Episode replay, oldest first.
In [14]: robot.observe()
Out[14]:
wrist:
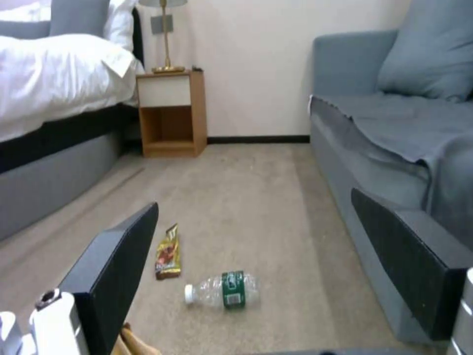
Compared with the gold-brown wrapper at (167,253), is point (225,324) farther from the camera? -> No
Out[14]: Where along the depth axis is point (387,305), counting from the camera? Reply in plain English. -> In camera coordinates, point (387,305) has a depth of 0.52 m.
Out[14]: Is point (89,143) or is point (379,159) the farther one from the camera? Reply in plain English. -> From the camera's viewpoint, the farther of point (89,143) and point (379,159) is point (89,143).
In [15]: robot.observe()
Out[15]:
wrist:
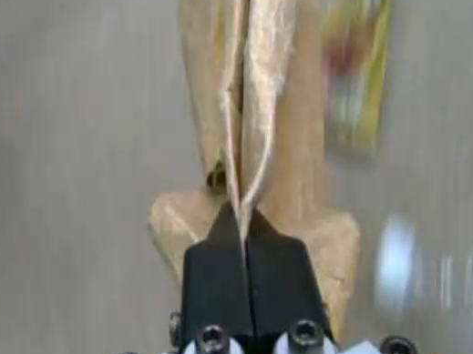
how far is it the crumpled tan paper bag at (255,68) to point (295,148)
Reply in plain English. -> The Euclidean distance from the crumpled tan paper bag at (255,68) to point (295,148) measures 0.03 m.
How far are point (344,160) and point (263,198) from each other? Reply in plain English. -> In the real scene, point (344,160) and point (263,198) are separated by 0.29 m, point to point.
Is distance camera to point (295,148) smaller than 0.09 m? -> No
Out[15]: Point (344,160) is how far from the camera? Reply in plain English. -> The scene depth at point (344,160) is 0.42 m.
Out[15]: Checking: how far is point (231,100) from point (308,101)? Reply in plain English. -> The straight-line distance between point (231,100) and point (308,101) is 0.04 m.
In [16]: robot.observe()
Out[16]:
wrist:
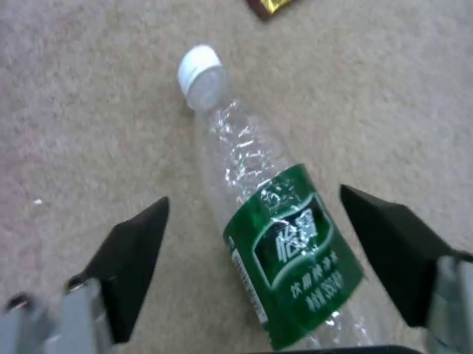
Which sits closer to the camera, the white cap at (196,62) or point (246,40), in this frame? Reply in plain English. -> Between the white cap at (196,62) and point (246,40), the one closer to the camera is the white cap at (196,62).
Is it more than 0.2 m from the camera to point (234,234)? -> No
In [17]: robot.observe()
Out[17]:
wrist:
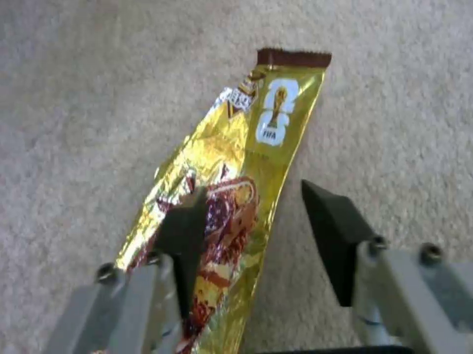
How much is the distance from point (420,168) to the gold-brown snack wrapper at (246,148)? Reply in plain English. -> A straight line from point (420,168) to the gold-brown snack wrapper at (246,148) would be 0.11 m long.
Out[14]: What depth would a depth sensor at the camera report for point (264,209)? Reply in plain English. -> From where the picture was taken, point (264,209) is about 1.01 m away.
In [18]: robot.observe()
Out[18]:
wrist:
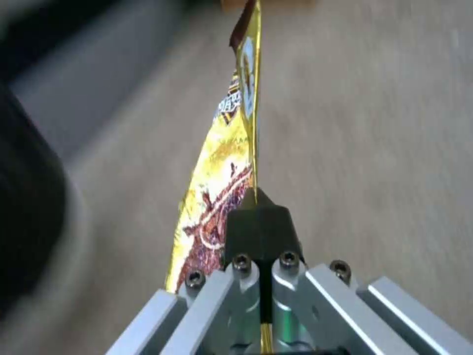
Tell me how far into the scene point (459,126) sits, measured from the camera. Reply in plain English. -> In this image, the depth of point (459,126) is roughly 0.43 m.
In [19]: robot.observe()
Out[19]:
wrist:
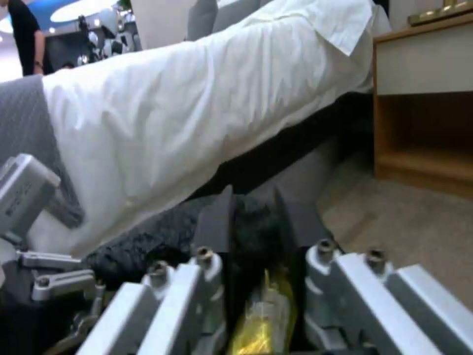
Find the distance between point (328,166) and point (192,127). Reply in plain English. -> Measured in 3D, the distance from point (328,166) to point (192,127) is 0.74 m.
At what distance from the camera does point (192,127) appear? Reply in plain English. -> The distance from the camera to point (192,127) is 0.55 m.
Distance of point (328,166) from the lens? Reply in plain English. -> Point (328,166) lies at roughly 1.09 m from the camera.
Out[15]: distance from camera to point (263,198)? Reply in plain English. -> The distance from the camera to point (263,198) comes out to 0.14 m.
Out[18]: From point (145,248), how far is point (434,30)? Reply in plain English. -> A string stretched from point (145,248) to point (434,30) would measure 0.80 m.
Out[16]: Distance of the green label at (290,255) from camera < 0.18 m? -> Yes
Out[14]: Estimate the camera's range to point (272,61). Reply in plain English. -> The depth of point (272,61) is 1.79 m.
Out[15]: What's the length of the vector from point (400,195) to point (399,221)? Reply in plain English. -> The straight-line distance between point (400,195) and point (399,221) is 0.02 m.
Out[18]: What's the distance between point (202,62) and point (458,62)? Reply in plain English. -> distance from point (202,62) to point (458,62) is roughly 0.71 m
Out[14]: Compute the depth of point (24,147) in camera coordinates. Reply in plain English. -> Point (24,147) lies at roughly 0.94 m from the camera.
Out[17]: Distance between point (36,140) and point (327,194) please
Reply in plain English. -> Between point (36,140) and point (327,194), the distance is 0.17 m.
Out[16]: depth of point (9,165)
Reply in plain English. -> Seen from the camera, point (9,165) lies at a depth of 0.15 m.
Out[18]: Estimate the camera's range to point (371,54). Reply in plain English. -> Looking through the camera, point (371,54) is about 0.63 m away.
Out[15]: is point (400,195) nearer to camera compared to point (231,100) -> No
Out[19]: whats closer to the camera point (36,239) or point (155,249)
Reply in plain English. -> For point (36,239) versus point (155,249), closer to the camera is point (155,249).
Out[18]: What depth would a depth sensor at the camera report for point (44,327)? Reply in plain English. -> From the look of it, point (44,327) is 0.44 m from the camera.
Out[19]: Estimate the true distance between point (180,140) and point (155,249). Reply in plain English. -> Point (180,140) and point (155,249) are 0.34 m apart.
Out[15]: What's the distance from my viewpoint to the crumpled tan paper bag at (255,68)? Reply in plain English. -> The image puts the crumpled tan paper bag at (255,68) at a depth of 0.14 m.
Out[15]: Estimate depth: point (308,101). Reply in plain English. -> The distance from the camera to point (308,101) is 0.16 m.
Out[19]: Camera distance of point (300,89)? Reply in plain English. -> Point (300,89) has a depth from the camera of 0.73 m.
